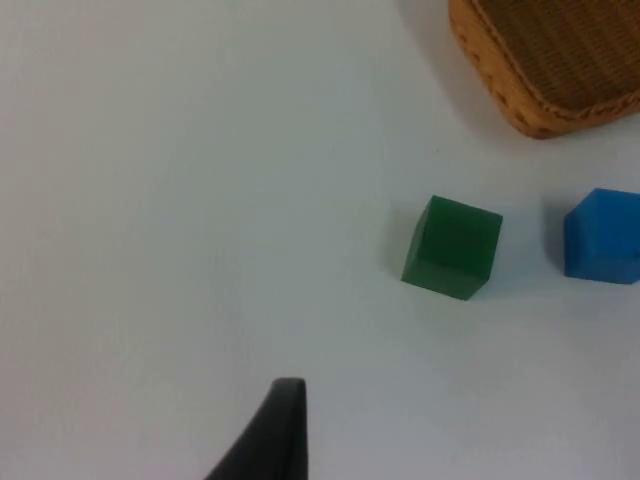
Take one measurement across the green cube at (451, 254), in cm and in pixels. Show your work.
Real size ≈ 6.5 cm
Endpoints: (440, 293), (466, 205)
Apparent size = √((466 − 440)² + (293 − 205)²) = 92 px
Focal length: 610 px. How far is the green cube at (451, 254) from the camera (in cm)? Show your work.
Distance = focal length × real size ÷ apparent size = 610 × 6.5 ÷ 92 = 43.1 cm
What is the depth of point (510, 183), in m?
0.481
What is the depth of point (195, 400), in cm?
39.6
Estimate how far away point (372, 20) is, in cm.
53.0
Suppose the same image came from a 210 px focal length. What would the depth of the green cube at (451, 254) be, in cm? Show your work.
Distance = focal length × real size ÷ apparent size = 210 × 6.5 ÷ 92 = 14.8 cm
